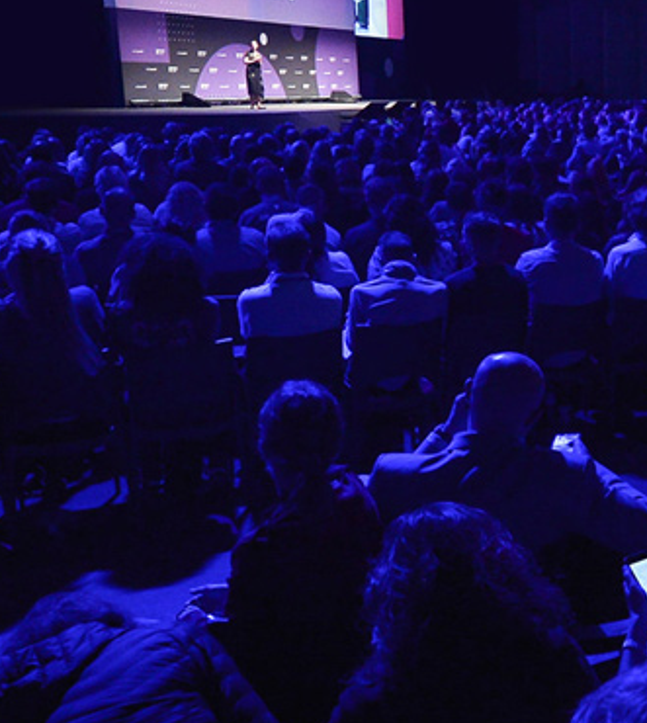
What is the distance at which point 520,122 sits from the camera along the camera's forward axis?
1845 centimetres

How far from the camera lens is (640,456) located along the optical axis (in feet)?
18.5

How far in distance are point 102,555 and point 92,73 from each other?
1391 cm

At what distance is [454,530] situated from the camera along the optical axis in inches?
78.3

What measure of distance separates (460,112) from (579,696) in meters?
18.7

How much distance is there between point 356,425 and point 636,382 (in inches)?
78.0

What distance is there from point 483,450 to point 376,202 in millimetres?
5026

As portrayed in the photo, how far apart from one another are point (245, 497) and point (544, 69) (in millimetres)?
34134

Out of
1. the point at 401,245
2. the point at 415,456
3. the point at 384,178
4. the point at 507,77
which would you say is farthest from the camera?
the point at 507,77

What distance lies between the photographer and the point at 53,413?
15.8 feet

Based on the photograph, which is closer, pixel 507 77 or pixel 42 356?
pixel 42 356

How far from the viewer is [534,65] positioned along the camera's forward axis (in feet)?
120

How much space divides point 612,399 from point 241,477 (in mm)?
2007

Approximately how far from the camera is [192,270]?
4918 millimetres

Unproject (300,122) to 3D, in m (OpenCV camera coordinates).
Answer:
(-0.35, -3.84, 18.53)

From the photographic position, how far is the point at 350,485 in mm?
2824

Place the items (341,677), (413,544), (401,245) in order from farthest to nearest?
(401,245)
(341,677)
(413,544)

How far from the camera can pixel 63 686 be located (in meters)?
1.86

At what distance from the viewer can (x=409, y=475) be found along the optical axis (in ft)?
10.2

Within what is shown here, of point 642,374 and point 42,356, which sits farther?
point 642,374

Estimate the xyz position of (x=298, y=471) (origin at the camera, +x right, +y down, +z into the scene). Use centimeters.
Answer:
(-7, 29, 291)

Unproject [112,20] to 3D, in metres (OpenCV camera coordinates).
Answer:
(-3.10, -5.02, 17.46)

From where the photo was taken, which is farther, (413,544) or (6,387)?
(6,387)
